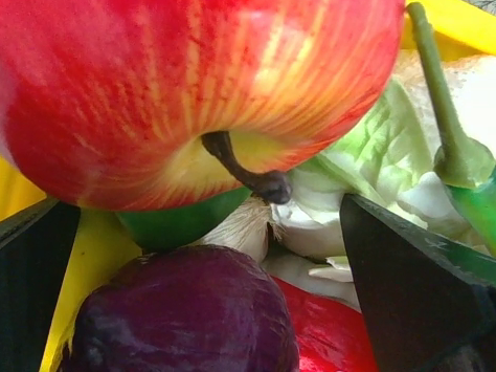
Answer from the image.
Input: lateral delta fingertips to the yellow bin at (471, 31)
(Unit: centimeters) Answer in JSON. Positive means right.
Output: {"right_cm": 8.9}
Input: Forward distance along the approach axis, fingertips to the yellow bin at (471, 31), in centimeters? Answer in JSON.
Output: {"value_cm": 4.5}
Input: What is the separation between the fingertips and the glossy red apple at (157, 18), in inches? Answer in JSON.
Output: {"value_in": 3.9}
